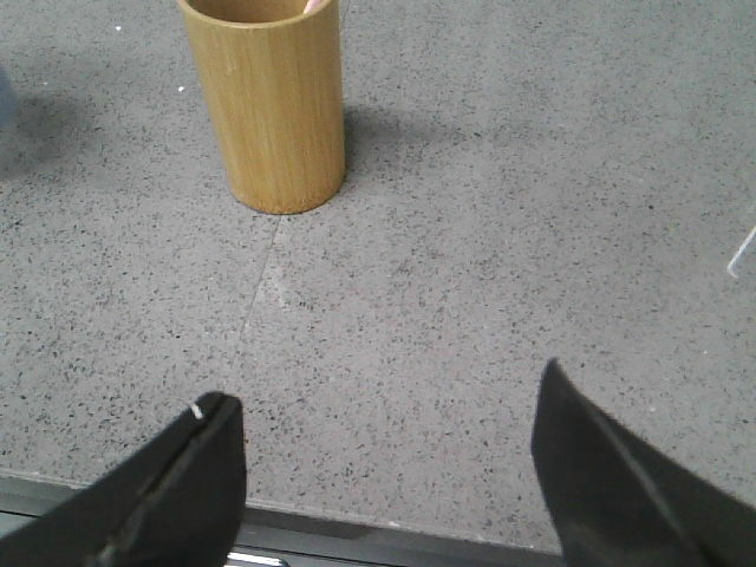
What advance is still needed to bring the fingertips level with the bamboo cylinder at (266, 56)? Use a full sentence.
In the pointing direction, the distance still to close between the jaws and the bamboo cylinder at (266, 56) is 203mm.

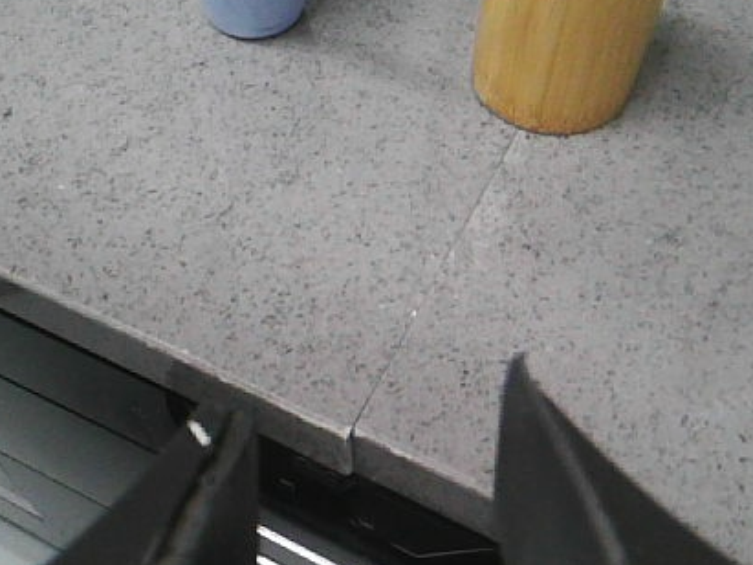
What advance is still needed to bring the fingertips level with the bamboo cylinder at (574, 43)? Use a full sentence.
In the pointing direction, the distance still to close between the jaws and the bamboo cylinder at (574, 43) is 298mm.

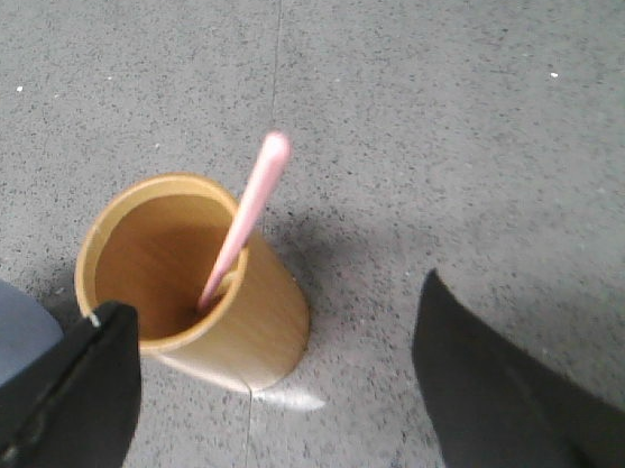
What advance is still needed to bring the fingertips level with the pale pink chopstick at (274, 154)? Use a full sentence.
In the pointing direction, the distance still to close between the jaws and the pale pink chopstick at (274, 154) is 54mm.

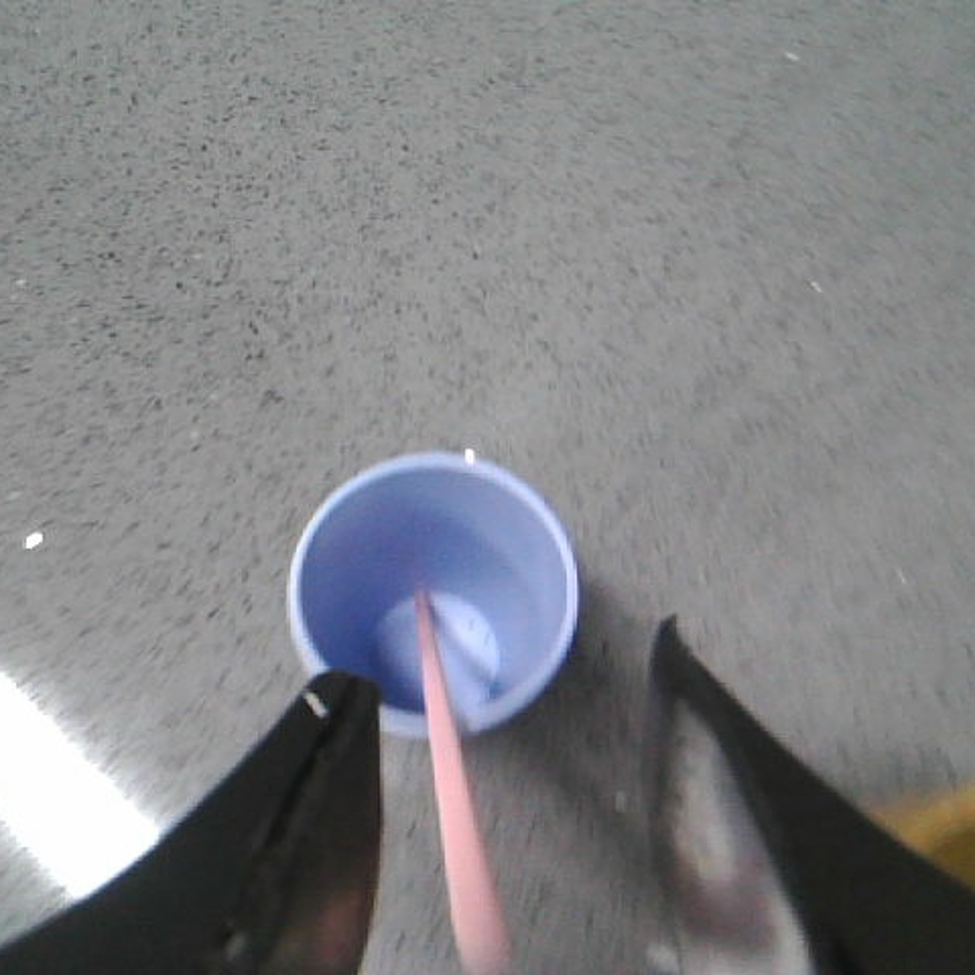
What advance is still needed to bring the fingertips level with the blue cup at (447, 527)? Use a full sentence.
In the pointing direction, the distance still to close between the jaws and the blue cup at (447, 527) is 189mm.

